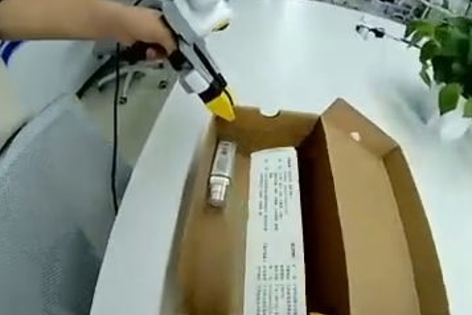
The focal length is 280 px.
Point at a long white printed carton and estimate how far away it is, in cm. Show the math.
Pixel: (275, 253)
Edges: (246, 255), (303, 255)
Size in pixels = 303 - 246 = 57 px
Physical size ≈ 2.7 cm
Distance = focal length · physical size / size in pixels = 280 · 2.7 / 57 = 13.3 cm
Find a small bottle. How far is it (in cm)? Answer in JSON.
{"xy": [221, 171], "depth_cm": 37.7}
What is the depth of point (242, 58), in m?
0.669
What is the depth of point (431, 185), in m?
0.473
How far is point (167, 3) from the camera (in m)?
0.267
